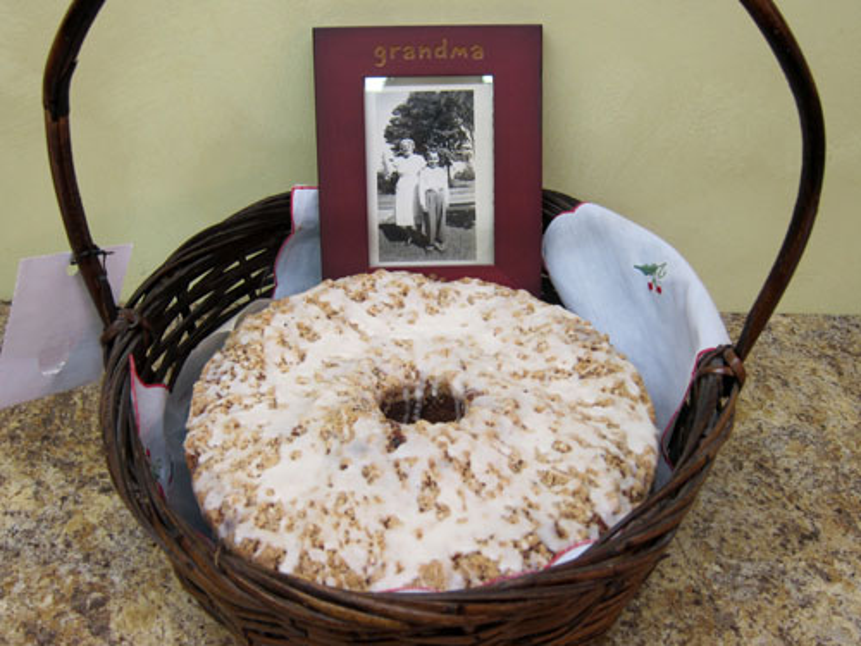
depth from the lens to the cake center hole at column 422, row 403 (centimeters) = 75
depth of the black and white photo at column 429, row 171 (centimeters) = 84
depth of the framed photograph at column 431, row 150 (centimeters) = 84
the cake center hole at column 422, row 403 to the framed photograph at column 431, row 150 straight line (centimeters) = 18
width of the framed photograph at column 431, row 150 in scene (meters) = 0.15
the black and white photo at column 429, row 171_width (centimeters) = 8
